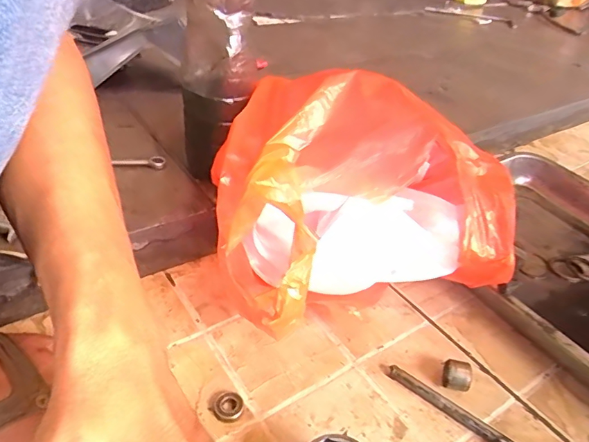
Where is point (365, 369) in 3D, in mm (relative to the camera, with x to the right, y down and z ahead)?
(64, 134, 417)

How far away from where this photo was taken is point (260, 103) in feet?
1.767

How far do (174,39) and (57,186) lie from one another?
589 millimetres

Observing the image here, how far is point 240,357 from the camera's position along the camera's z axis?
1.356 ft

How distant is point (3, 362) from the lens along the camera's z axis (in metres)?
0.336

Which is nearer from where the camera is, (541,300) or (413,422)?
(413,422)

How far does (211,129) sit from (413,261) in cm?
28.0

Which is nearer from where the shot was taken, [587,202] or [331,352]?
[331,352]

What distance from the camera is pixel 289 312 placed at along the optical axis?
1.168ft

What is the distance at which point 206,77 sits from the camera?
0.538m

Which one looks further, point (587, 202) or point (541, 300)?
point (587, 202)

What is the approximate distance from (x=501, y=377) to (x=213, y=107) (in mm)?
410

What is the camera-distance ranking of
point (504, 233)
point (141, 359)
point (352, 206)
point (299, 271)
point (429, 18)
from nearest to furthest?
point (141, 359) → point (299, 271) → point (504, 233) → point (352, 206) → point (429, 18)

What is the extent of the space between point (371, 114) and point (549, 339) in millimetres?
267

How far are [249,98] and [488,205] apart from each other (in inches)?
11.00

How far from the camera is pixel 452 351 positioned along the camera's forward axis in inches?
17.50

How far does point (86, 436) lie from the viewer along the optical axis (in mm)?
187

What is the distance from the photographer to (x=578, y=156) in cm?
83.2

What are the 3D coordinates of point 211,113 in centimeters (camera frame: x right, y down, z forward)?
(-9.8, -12.5, 54.1)

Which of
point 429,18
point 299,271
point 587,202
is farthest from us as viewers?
point 429,18

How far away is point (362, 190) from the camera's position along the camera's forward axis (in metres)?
0.422

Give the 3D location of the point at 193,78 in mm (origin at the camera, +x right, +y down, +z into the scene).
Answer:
(-120, -169, 550)

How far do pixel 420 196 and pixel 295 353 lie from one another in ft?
0.732
